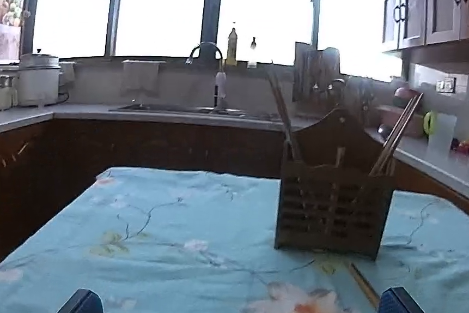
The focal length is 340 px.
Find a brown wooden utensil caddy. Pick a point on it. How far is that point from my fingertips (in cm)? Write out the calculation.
Where the fingertips would meet: pixel (236, 282), depth ≈ 13.1 cm
Brown wooden utensil caddy: pixel (333, 197), depth ≈ 40.1 cm
Forward = object depth - fingertip depth = 40.1 - 13.1 = 27.0 cm
Right of the fingertips ≈ 11.8 cm
Down from the fingertips ≈ -3.2 cm
Distance = √(forward² + right² + down²) = √(27.0² + 11.8² + (-3.2)²) = 29.6 cm
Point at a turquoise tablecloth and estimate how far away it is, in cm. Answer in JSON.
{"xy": [198, 260], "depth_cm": 37.9}
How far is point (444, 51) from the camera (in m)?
1.259
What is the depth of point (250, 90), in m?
1.863
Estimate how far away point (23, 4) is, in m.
1.727
